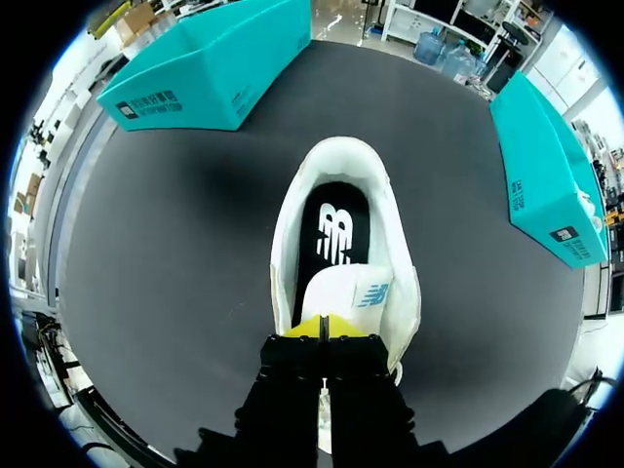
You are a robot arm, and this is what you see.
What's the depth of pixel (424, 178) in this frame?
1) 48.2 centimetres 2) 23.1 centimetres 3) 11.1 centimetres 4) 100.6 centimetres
2)
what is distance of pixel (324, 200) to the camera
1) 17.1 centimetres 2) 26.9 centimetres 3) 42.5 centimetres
1)
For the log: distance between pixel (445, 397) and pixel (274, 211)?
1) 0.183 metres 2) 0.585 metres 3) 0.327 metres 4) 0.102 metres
3)
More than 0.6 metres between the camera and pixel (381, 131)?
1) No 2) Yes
1)
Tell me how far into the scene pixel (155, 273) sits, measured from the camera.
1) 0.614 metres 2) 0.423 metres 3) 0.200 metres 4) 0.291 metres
3)
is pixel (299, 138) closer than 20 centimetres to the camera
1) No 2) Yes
1)
